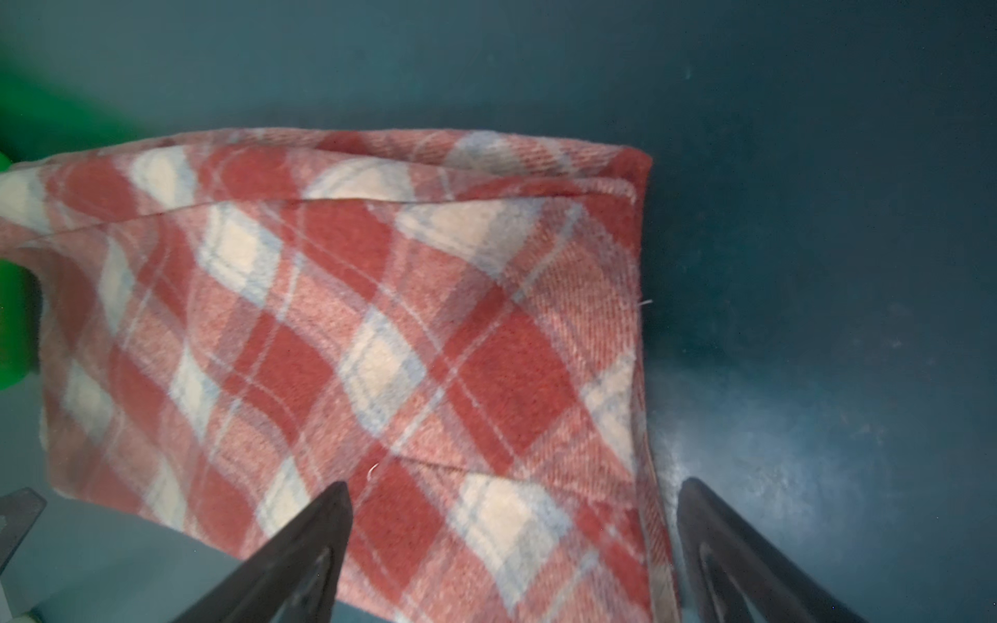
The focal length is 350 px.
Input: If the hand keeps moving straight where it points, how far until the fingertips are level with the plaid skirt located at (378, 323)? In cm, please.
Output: approx. 7.5 cm
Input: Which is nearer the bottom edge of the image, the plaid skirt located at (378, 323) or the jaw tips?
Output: the jaw tips
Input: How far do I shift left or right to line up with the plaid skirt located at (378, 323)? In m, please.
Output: 0.056 m left
